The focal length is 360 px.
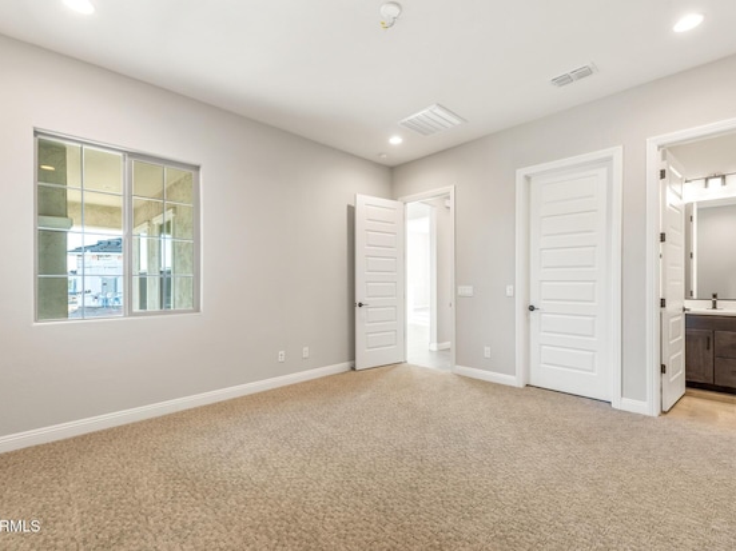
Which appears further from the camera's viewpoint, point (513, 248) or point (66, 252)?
point (513, 248)

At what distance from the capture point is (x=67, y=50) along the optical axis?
2.76 metres

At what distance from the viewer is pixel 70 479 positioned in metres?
2.20

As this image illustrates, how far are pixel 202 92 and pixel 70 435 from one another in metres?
3.08

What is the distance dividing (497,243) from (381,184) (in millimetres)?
2014

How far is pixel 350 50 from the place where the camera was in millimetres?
2706

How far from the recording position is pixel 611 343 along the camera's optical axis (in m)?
3.29

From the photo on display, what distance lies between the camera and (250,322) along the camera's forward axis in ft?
12.6

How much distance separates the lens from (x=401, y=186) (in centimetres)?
532

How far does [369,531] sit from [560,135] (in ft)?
12.6

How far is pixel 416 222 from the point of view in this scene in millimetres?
10197

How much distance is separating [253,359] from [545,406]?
2.98 metres

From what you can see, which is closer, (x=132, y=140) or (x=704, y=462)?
(x=704, y=462)

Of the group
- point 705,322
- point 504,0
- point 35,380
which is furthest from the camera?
point 705,322

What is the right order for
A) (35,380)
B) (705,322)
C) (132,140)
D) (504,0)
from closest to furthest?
(504,0), (35,380), (132,140), (705,322)

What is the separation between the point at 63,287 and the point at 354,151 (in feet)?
11.3

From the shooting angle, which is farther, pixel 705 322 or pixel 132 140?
pixel 705 322

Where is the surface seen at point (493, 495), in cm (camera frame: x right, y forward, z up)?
(70, 196, -122)

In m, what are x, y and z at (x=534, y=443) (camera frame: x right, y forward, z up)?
(1.23, 2.58, -1.23)

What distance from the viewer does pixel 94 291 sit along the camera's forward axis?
9.90ft

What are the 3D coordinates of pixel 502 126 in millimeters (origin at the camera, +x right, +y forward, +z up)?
(1533, 3993, 1693)

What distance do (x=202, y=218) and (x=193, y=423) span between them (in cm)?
188

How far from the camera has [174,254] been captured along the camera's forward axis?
11.5 feet
